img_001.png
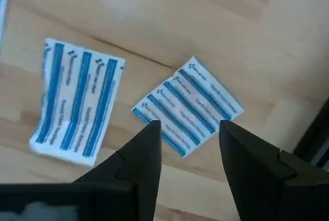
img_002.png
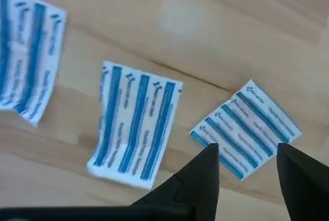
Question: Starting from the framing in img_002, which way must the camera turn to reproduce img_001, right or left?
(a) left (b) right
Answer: b

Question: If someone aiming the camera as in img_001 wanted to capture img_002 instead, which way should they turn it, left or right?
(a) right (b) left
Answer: b

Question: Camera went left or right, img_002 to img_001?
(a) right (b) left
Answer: a

